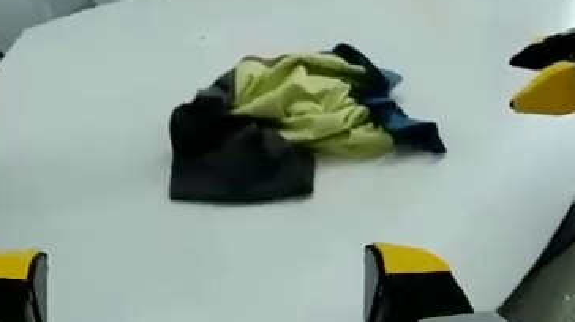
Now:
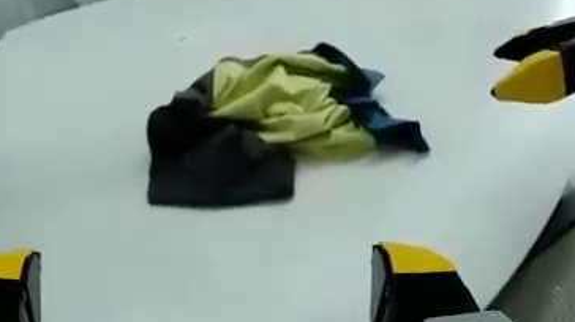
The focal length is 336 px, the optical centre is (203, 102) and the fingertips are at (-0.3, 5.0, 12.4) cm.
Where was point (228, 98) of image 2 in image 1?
[249, 96]
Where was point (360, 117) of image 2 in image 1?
[379, 117]
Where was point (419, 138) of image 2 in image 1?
[436, 139]
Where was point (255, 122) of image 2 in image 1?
[276, 120]
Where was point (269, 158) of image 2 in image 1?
[289, 157]
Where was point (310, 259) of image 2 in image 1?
[327, 257]
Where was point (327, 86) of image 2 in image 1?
[347, 86]
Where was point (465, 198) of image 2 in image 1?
[480, 200]
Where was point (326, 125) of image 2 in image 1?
[345, 125]
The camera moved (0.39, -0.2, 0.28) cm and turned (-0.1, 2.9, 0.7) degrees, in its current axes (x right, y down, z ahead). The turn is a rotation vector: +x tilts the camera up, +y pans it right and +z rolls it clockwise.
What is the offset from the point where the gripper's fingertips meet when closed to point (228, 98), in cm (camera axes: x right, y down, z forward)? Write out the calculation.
Same point in image 1: (249, 96)
Lens distortion: small
Corrected for the turn = (249, 96) rotated by (0.1, -2.9, -0.7) degrees = (232, 95)
Shift in x = 232 - 228 = 4 px, too small to triangulate
Depth ≈ 32.2 cm
Right of the camera = (x - centre x) * depth / focal length = (228 - 203) * 32.2 / 336 = 2.4 cm
Down from the camera = (y - centre y) * depth / focal length = (98 - 102) * 32.2 / 336 = -0.4 cm
Offset = (right, down, depth) - fingertips = (2.4, -0.4, 32.2) - (-0.3, 5.0, 12.4) = (2.7, -5.4, 19.8) cm
Would the fingertips close on that exact spot? no
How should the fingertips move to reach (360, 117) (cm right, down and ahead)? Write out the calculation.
Same point in image 1: (379, 117)
Lens distortion: too large to triangulate
Depth ≈ 28.6 cm
Right of the camera ≈ 14.5 cm
Down from the camera ≈ 1.4 cm
Offset = (right, down, depth) - fingertips = (14.5, 1.4, 28.6) - (-0.3, 5.0, 12.4) = (14.8, -3.6, 16.2) cm
Would the fingertips close on that exact spot? no
